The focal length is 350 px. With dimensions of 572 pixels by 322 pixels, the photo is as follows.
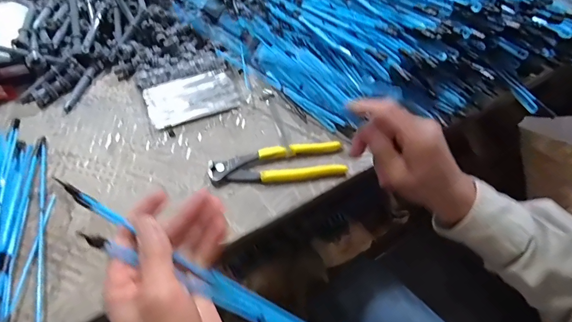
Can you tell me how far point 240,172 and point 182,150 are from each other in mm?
88

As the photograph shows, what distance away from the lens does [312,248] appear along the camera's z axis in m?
0.960

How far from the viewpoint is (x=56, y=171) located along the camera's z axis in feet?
1.463

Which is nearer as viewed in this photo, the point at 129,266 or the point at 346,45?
the point at 129,266

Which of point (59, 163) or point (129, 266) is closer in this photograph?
point (129, 266)

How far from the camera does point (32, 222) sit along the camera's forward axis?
408mm

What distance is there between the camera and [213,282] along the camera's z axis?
27.5 centimetres

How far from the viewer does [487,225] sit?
306 millimetres

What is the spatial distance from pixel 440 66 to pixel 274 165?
261 mm

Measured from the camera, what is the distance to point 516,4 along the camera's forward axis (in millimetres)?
440

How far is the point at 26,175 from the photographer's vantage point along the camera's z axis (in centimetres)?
43.0

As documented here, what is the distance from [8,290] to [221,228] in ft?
0.813

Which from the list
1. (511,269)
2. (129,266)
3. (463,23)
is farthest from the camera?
(463,23)

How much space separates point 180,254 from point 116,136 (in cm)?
27.6

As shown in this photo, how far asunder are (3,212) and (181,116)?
0.223 meters

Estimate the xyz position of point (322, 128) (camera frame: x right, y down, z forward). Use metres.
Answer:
(0.050, -0.045, 0.475)

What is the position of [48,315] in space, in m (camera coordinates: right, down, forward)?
(-0.228, 0.148, 0.349)

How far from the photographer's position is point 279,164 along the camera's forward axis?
1.451 ft

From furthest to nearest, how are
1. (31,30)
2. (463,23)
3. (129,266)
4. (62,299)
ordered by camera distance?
(31,30) → (463,23) → (62,299) → (129,266)

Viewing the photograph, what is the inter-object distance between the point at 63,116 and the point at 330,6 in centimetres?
41.5

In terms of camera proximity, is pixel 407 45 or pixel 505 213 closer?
pixel 505 213

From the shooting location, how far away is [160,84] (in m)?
0.517

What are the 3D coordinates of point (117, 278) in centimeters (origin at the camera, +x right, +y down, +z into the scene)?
(-11.1, 7.7, 23.7)
